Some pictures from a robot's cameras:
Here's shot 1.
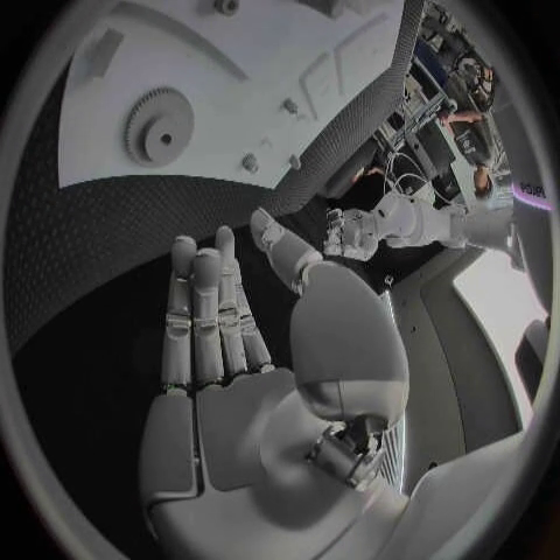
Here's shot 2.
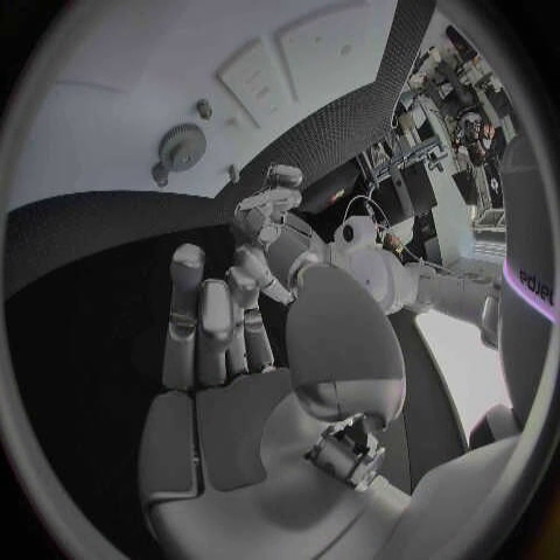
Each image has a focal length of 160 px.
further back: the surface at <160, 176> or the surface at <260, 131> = the surface at <260, 131>
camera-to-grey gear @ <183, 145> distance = 0.138 m
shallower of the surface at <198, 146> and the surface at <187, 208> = the surface at <198, 146>
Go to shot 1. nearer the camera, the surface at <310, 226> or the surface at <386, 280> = the surface at <310, 226>
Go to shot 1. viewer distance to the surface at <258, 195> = 0.359 m
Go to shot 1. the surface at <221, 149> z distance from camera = 0.169 m
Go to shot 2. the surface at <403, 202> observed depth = 0.872 m
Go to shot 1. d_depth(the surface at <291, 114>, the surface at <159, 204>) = 0.028 m
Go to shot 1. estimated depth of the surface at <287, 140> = 0.246 m
